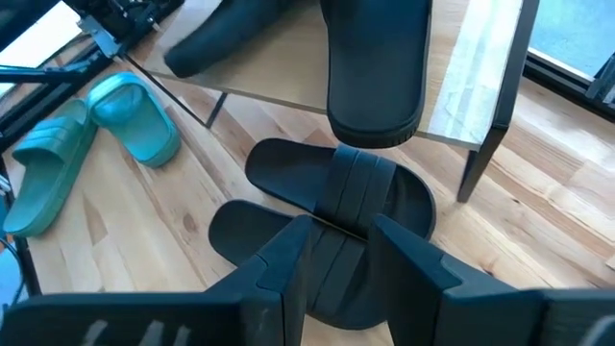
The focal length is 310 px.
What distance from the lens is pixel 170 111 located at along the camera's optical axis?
553mm

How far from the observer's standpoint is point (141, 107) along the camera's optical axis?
55.7cm

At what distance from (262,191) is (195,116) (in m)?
0.196

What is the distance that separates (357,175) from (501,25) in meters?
0.195

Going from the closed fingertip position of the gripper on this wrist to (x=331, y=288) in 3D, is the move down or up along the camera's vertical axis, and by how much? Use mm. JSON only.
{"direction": "down", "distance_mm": 104}

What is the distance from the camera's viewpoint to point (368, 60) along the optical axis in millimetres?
264

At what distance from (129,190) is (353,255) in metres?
0.390

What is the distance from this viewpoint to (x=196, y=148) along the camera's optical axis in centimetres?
50.5

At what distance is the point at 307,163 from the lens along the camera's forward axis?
41.9 centimetres

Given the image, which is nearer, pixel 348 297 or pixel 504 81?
pixel 504 81

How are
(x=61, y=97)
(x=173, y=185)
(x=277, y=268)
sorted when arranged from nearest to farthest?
(x=277, y=268)
(x=173, y=185)
(x=61, y=97)

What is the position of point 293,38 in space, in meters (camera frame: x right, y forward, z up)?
(-0.021, 0.343, 0.149)

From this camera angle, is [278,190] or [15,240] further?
[15,240]

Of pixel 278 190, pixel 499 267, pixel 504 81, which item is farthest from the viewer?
pixel 278 190

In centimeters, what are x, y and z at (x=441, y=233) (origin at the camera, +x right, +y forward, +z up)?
(15.0, 36.3, -6.9)

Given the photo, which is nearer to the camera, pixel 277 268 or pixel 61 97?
pixel 277 268

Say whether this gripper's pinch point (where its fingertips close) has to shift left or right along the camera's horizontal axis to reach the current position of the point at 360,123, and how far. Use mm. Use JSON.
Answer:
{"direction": "right", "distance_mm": 27}

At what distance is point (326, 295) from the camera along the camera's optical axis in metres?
0.331

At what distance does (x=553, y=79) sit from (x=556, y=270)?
0.754 feet

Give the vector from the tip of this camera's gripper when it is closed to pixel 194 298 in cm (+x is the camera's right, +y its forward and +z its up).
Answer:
(-2.4, -7.4, 0.4)

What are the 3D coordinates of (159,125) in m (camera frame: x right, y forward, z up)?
(-0.262, 0.528, 0.082)

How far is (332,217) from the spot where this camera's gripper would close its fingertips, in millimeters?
239

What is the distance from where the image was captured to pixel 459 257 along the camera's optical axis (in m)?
0.348

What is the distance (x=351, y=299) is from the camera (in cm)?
33.7

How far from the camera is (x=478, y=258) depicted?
1.125 ft

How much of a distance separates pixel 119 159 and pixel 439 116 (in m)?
0.525

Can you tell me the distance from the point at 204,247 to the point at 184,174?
0.128 metres
